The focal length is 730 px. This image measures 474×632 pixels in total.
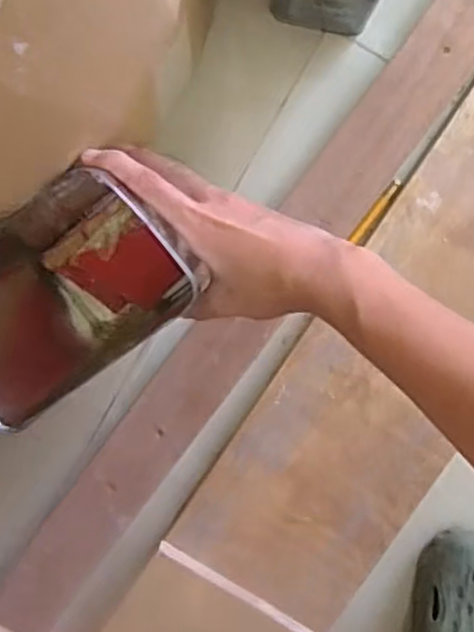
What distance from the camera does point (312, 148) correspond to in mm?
648

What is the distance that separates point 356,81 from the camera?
0.638 meters

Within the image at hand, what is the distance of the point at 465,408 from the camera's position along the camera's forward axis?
32.2 cm

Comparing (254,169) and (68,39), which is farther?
(254,169)

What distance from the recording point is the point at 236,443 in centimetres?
69.0

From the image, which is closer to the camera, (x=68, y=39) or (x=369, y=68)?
(x=68, y=39)

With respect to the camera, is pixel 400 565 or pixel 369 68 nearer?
pixel 369 68

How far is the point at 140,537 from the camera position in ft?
2.297

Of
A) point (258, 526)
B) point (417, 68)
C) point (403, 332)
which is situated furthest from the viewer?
point (258, 526)

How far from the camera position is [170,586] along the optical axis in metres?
0.708

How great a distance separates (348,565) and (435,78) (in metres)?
0.464

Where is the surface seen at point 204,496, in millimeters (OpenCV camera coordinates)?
(-30, 170, 697)

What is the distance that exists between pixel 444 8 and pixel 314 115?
0.147 m

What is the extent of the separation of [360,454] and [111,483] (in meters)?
0.238

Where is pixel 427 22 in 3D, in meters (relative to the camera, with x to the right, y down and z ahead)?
(0.169, -0.261, 0.625)

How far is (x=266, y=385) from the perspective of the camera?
68.2cm

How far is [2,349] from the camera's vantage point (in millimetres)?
651

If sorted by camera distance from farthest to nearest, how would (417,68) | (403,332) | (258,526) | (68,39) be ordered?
1. (258,526)
2. (417,68)
3. (403,332)
4. (68,39)

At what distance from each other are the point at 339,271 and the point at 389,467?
0.350m

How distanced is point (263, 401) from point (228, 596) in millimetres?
192

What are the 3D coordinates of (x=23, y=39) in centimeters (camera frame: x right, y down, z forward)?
(-7.3, -9.5, 24.9)

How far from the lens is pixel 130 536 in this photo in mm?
701

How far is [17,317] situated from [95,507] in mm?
197
